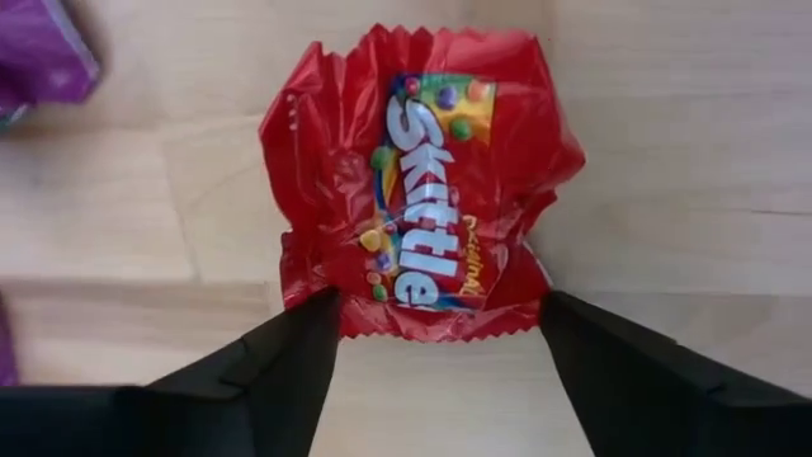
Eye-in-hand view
the red candy packet near (x=421, y=145) observed depth ... 7.2cm.
the red candy packet near (x=421, y=145) est. width ... 5.2cm.
the purple packet near (x=48, y=65) distance from lens ... 8.6cm.
